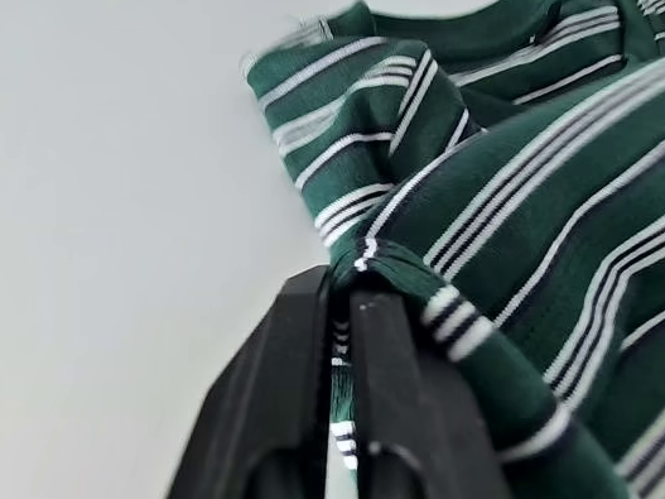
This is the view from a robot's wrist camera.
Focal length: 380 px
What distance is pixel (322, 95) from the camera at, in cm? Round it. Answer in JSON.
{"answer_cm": 14}
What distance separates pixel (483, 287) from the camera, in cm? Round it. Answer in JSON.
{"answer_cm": 11}
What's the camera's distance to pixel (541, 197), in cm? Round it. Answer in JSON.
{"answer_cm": 11}
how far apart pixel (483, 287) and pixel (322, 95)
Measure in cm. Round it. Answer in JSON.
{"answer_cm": 9}
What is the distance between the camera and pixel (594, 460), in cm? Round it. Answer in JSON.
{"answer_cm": 7}
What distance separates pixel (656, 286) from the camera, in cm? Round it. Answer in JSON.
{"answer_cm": 12}
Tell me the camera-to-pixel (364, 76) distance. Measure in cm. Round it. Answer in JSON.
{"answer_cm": 13}
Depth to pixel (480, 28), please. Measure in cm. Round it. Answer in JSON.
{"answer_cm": 17}
